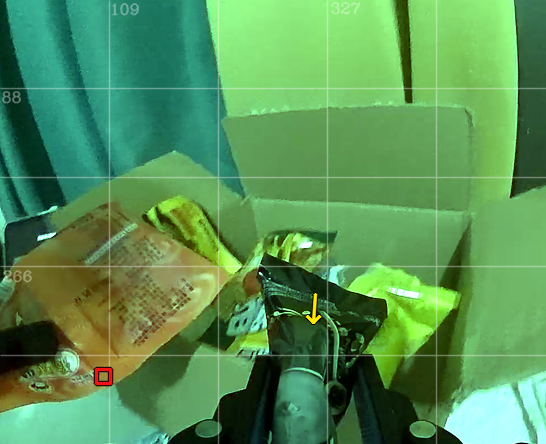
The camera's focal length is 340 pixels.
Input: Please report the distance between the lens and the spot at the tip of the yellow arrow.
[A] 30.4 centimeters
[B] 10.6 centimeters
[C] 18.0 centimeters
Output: B
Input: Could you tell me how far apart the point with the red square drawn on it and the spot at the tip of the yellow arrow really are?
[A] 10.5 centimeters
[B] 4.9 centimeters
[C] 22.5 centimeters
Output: A
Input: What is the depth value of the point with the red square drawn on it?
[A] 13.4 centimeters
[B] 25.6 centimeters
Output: A
